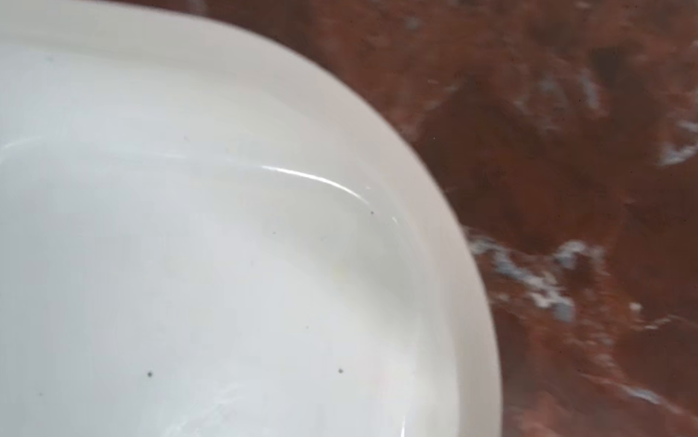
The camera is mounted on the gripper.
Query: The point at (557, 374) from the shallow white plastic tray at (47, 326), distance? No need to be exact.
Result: About 13 centimeters.
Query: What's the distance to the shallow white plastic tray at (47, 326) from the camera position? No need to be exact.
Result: About 14 centimeters.
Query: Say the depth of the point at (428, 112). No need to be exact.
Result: About 13 centimeters.
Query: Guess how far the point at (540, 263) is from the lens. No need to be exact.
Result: About 12 centimeters.
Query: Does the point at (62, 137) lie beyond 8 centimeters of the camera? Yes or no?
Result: Yes.
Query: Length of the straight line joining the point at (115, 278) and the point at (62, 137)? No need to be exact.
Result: About 3 centimeters.
